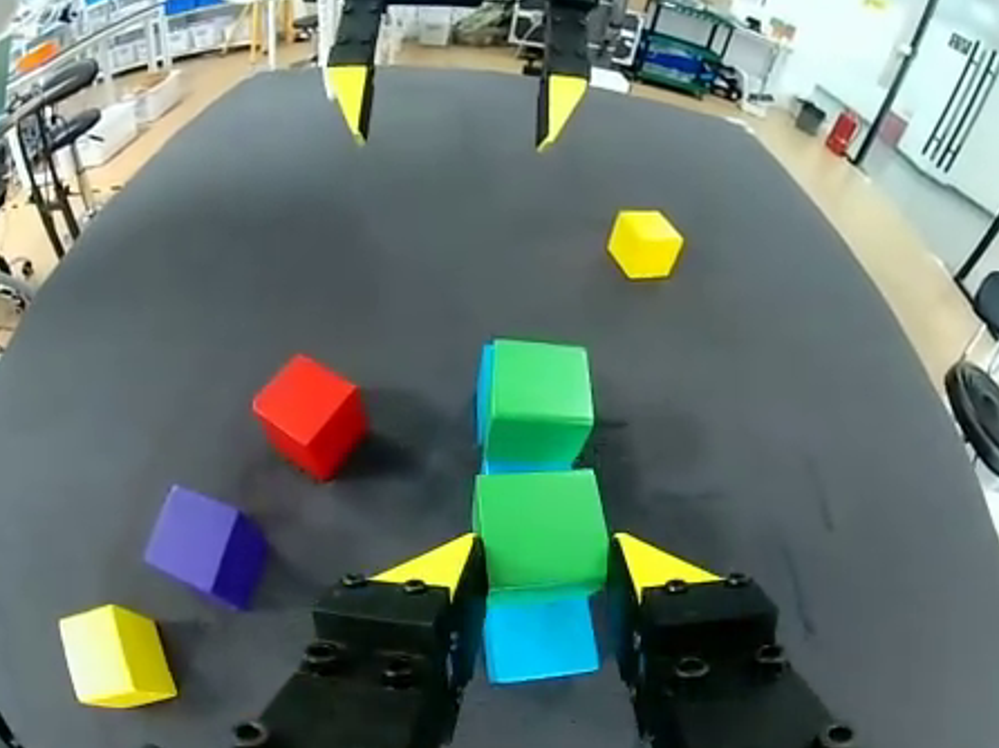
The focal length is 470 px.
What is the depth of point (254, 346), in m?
0.193
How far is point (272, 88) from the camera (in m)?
0.390
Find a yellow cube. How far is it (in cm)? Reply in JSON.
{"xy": [646, 245], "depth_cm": 26.2}
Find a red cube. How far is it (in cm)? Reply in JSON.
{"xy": [312, 417], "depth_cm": 14.7}
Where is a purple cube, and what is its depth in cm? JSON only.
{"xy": [207, 543], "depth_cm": 10.9}
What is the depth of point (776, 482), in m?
0.208
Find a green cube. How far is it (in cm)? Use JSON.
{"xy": [540, 525], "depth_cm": 10.6}
